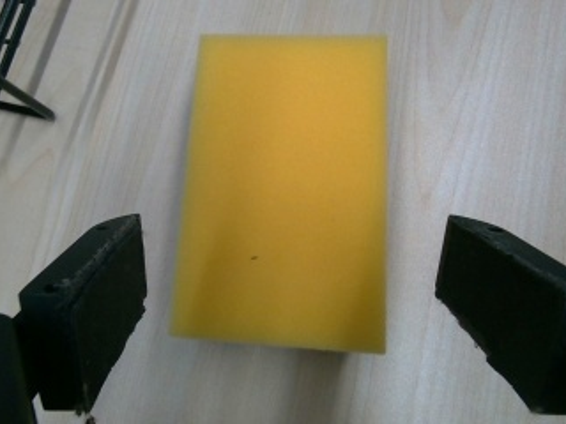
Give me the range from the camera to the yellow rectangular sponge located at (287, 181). It's roughly 5.1 inches from the lens.
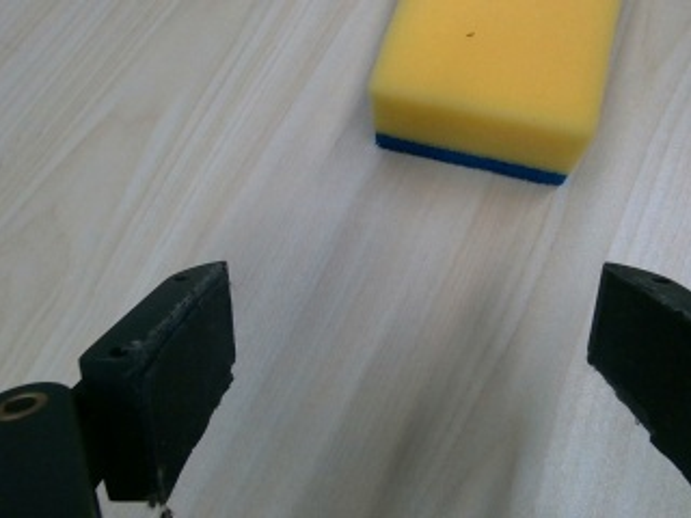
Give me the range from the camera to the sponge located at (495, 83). It's roughly 5.4 inches from the lens.
